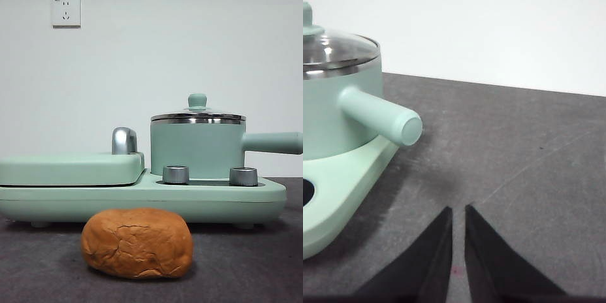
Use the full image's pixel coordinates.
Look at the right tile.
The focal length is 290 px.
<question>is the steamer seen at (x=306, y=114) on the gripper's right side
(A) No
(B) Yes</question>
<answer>A</answer>
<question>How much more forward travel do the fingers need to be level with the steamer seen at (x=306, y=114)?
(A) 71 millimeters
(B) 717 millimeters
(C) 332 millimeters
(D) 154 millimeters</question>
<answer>D</answer>
